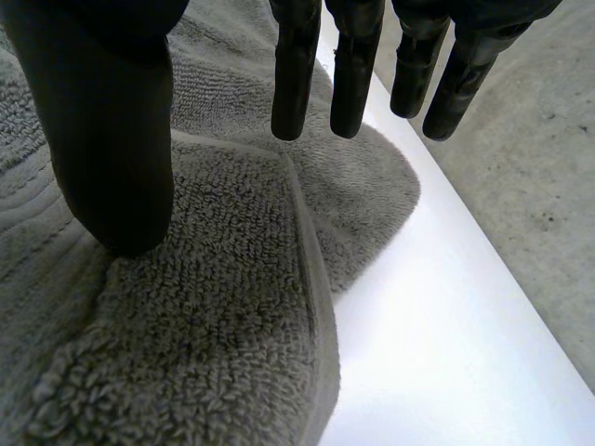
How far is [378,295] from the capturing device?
0.291m

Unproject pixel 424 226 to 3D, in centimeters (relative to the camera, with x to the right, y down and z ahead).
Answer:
(14.2, 0.7, 40.0)

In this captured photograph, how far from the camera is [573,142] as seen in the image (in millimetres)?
456

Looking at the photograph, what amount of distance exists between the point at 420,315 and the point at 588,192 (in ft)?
1.002

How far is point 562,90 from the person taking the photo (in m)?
0.466

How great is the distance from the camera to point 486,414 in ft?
0.974

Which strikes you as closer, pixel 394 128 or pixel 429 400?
pixel 429 400

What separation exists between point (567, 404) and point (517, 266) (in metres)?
0.171

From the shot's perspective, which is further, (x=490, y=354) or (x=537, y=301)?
(x=537, y=301)

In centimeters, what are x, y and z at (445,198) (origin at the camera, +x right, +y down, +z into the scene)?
(20.5, -2.9, 49.5)

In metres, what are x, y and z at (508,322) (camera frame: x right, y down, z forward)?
(0.234, 0.113, 0.399)

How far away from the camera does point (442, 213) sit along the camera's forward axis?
45.8 centimetres

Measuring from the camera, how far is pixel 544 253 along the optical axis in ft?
1.535

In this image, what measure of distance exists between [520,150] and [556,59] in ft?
0.401

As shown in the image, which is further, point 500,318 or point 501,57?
point 501,57

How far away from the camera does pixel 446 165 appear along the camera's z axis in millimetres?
563

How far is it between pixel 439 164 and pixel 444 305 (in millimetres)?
294

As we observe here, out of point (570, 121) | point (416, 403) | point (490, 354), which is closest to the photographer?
point (416, 403)

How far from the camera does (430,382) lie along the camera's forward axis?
278mm

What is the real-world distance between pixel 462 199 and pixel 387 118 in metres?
0.164

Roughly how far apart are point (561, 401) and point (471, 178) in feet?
0.974

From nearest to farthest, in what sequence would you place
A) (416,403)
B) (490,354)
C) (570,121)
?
(416,403), (490,354), (570,121)

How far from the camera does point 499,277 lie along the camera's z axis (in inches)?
17.80
